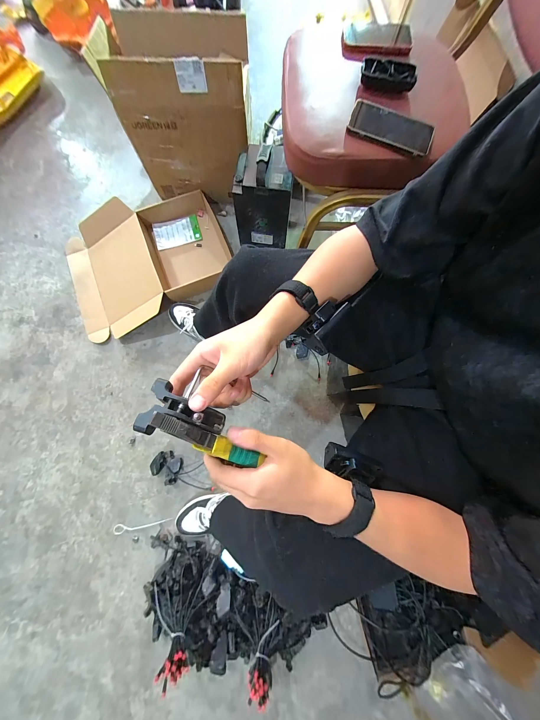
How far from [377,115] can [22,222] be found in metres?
1.344

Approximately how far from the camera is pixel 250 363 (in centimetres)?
23.2

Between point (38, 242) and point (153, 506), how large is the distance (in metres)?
1.123

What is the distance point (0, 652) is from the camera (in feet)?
2.234

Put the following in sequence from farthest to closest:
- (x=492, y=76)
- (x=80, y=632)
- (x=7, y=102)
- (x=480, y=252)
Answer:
(x=7, y=102) → (x=492, y=76) → (x=80, y=632) → (x=480, y=252)

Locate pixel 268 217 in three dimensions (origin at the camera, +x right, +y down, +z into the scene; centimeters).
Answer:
(-0.5, -49.9, 81.4)

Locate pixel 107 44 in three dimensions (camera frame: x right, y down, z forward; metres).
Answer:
(-0.433, -0.838, 0.617)

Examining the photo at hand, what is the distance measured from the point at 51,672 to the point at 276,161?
1.655 metres

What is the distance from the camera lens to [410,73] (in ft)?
1.521

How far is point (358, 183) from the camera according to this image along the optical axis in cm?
50.6

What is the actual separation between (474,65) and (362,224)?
4.144 ft

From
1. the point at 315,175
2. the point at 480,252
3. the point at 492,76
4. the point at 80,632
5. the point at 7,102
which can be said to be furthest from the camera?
the point at 7,102

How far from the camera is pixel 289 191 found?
712 millimetres

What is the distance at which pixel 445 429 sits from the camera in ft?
1.203

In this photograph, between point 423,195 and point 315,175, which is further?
point 315,175

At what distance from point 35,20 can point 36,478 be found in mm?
2044

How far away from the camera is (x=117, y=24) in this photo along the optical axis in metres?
0.614

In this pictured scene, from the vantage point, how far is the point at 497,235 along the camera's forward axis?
238 mm

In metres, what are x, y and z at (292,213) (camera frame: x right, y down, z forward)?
(0.099, -0.642, 1.021)

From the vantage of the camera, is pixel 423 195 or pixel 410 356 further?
pixel 410 356

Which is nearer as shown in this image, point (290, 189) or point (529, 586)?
point (529, 586)

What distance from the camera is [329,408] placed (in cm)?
81.7

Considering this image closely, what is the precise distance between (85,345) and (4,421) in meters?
0.363
